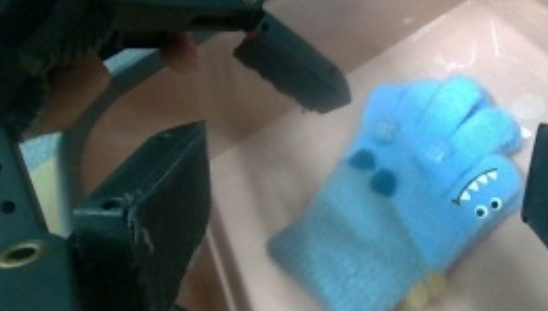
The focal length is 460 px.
Which is nearer to us in this shot, the point at [488, 236] or the point at [120, 93]?
the point at [488, 236]
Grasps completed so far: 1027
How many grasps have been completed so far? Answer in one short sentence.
So far, 1027 grasps have been completed.
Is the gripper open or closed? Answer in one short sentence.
The gripper is open, with its jaws apart.
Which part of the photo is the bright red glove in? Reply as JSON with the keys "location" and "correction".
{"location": "right half", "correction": "The glove is blue, not red."}
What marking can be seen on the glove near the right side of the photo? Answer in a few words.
a face with eyes and pointed teeth
